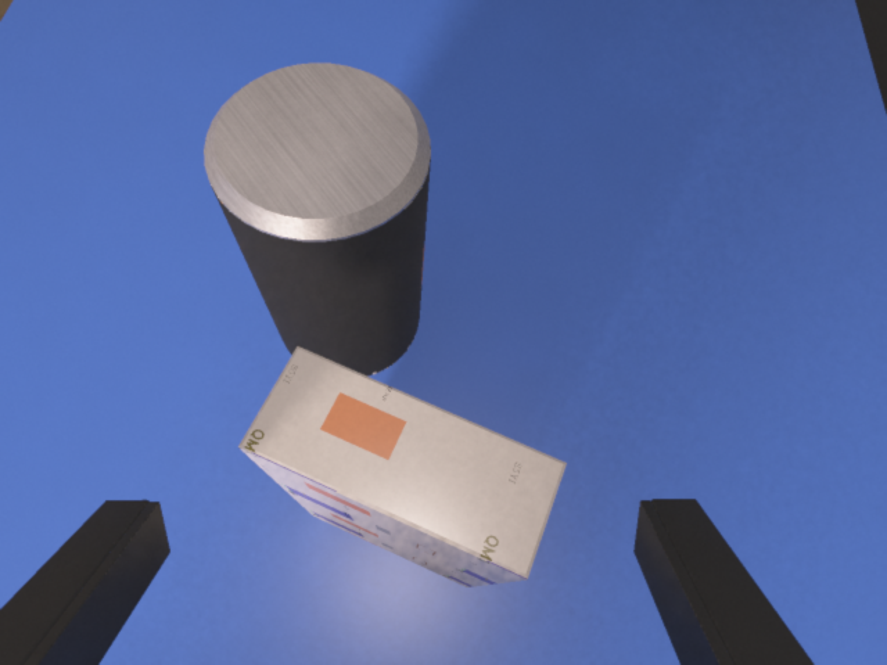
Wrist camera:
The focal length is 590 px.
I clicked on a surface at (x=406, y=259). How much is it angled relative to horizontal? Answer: 90 deg
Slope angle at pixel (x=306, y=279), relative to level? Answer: 90 deg
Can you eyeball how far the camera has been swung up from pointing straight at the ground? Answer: 24 deg
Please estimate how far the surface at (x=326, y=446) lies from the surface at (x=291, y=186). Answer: 75 mm
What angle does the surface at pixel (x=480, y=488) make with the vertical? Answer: 90 deg
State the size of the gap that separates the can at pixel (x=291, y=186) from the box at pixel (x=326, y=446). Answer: 34 mm
